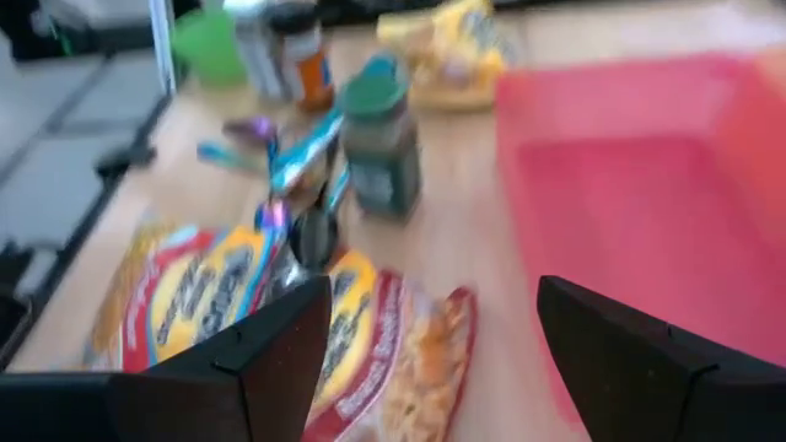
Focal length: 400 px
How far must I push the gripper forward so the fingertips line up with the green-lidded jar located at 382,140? Estimated 15.9 cm.
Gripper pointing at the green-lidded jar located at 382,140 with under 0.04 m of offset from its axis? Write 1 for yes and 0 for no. 1
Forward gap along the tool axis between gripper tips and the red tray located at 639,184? 20.6 cm or so.
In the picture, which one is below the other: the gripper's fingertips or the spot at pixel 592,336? The spot at pixel 592,336 appears below the gripper's fingertips in the picture.
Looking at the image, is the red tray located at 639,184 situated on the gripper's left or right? Right, no doubt.
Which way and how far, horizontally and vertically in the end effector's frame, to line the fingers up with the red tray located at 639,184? Go 18.0 cm right and 2.5 cm down.
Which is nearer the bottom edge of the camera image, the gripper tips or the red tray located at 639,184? The gripper tips are closer to the bottom edge than the red tray located at 639,184.
